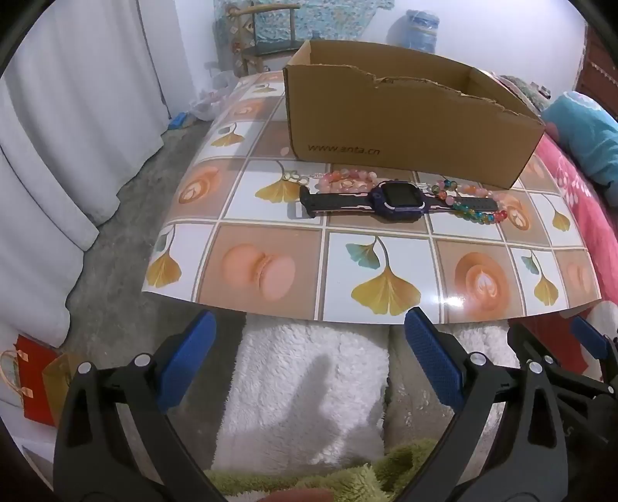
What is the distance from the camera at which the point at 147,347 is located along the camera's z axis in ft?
1.922

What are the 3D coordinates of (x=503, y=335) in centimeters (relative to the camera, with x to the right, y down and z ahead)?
(18.1, 8.5, 15.6)

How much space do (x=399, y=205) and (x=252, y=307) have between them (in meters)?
0.155

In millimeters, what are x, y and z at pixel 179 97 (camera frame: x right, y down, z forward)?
(-937, -1056, 1263)

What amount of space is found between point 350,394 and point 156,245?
0.229 meters

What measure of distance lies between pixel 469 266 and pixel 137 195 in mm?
1334

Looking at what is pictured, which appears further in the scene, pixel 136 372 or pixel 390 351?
pixel 390 351

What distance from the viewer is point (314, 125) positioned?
22.1cm

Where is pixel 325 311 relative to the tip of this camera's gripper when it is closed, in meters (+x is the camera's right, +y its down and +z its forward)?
(0.011, 0.014, 0.039)

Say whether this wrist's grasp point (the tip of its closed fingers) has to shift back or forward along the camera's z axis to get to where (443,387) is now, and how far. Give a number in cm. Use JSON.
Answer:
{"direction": "back", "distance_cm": 6.8}

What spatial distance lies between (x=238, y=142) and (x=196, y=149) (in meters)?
1.063

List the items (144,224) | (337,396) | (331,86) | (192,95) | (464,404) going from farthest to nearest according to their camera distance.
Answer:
(192,95)
(144,224)
(331,86)
(337,396)
(464,404)

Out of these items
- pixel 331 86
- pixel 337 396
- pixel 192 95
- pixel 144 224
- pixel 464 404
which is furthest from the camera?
pixel 192 95

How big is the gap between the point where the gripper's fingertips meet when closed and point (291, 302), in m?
0.046

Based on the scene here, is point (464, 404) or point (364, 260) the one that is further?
point (364, 260)

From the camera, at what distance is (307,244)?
0.201 metres

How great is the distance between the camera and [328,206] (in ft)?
0.706

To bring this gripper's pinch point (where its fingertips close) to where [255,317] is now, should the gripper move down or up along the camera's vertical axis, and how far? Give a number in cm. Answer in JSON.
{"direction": "down", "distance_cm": 2.7}

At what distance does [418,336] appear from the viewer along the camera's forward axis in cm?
9.0

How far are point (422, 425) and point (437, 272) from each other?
132mm

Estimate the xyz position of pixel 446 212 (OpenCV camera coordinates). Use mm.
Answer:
(143, -34, 219)

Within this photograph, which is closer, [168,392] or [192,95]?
[168,392]

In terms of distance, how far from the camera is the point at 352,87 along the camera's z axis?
0.178 m

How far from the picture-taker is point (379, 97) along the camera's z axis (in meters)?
0.182

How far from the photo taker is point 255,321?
0.188m

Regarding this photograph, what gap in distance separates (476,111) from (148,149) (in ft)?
5.084

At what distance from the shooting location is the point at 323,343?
17.1cm
